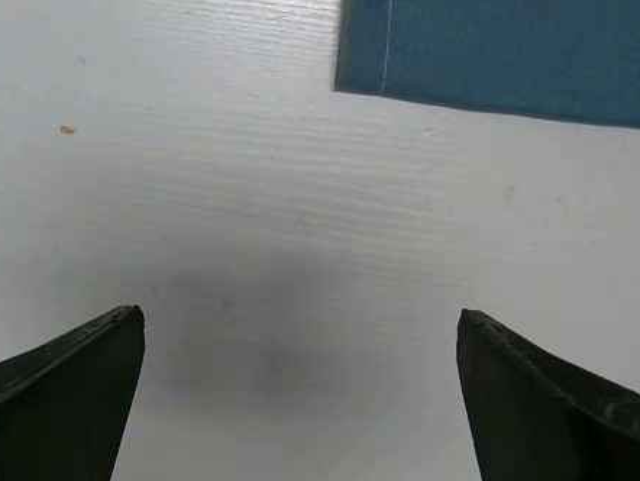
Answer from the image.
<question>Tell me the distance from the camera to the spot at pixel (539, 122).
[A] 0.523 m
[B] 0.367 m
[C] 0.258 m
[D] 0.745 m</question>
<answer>[C] 0.258 m</answer>
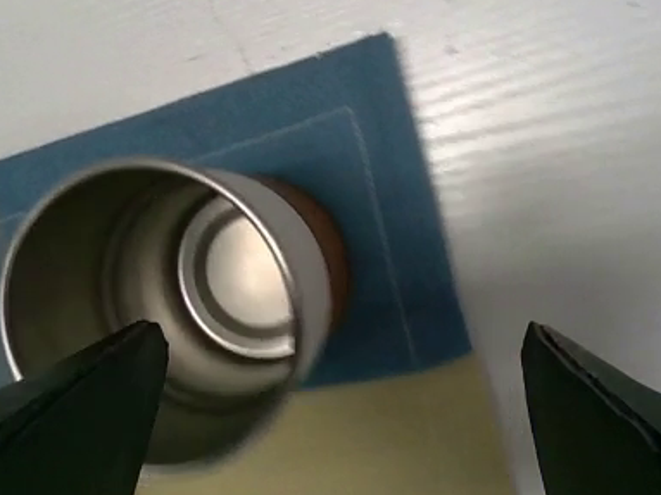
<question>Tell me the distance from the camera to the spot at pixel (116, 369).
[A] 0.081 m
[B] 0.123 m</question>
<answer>[B] 0.123 m</answer>
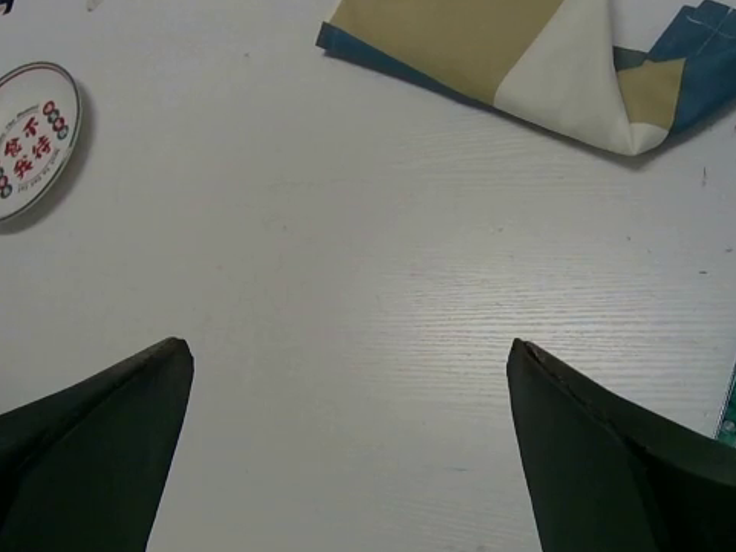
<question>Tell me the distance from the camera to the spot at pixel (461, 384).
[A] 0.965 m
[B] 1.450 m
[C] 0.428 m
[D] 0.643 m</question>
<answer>[C] 0.428 m</answer>
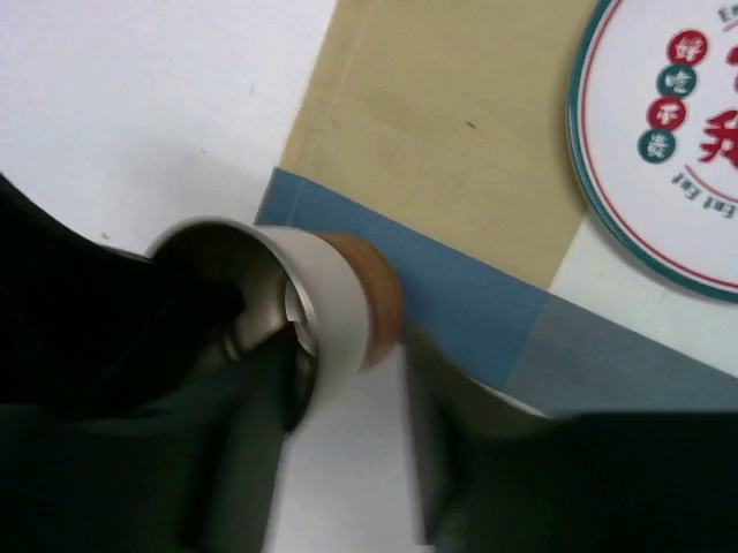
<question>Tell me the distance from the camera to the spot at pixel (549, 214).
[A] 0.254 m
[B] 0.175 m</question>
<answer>[A] 0.254 m</answer>
